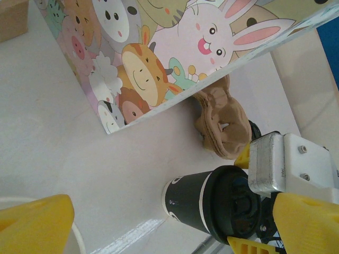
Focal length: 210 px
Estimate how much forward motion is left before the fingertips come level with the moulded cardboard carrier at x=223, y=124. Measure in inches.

11.6 in

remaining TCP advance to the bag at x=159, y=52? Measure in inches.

3.9 in

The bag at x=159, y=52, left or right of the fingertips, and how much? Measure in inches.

left: 0.4 in

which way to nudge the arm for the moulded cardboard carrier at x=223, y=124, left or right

right

